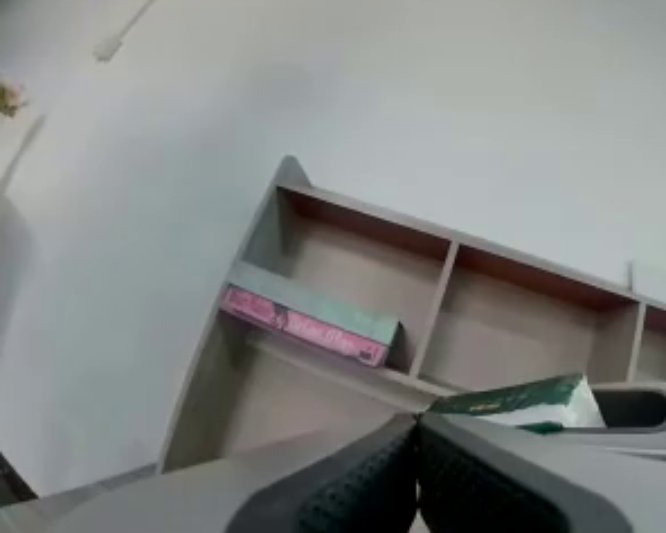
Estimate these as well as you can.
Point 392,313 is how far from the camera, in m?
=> Approximately 0.587 meters
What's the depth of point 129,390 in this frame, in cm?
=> Approximately 68.4 centimeters
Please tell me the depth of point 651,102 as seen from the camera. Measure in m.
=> Approximately 0.568 meters
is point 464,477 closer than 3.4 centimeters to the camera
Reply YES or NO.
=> NO
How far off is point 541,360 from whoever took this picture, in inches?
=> Approximately 19.9 inches
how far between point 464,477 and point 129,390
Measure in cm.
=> Approximately 79.4 centimeters
